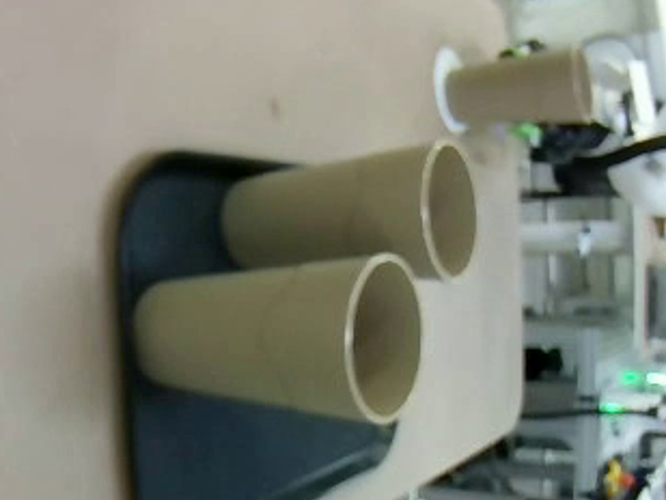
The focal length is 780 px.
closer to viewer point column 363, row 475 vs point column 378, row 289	point column 378, row 289
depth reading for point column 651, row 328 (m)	2.26
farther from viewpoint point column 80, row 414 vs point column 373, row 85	point column 373, row 85
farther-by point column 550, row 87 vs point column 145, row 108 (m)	0.32
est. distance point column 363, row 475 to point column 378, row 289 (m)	0.31
